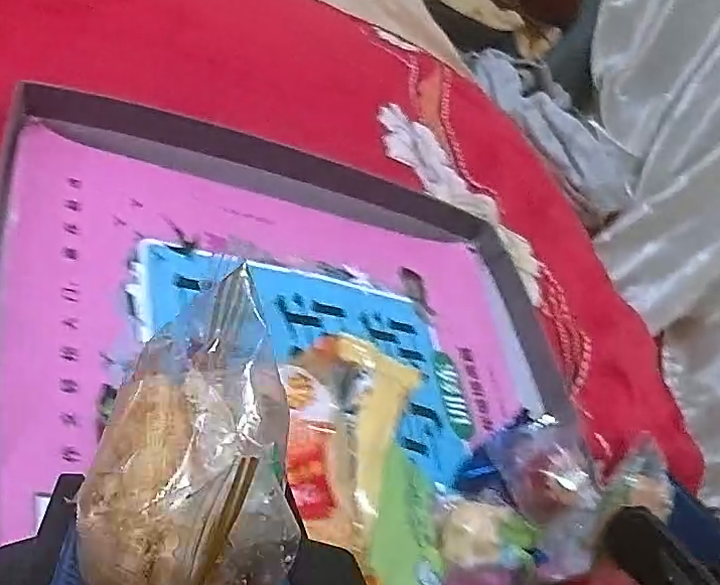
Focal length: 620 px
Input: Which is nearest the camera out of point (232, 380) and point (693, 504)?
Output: Point (232, 380).
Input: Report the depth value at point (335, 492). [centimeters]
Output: ~18.5 centimetres.
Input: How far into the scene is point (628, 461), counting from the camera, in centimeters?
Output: ~19.7 centimetres.
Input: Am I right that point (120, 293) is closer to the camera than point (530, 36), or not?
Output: Yes.
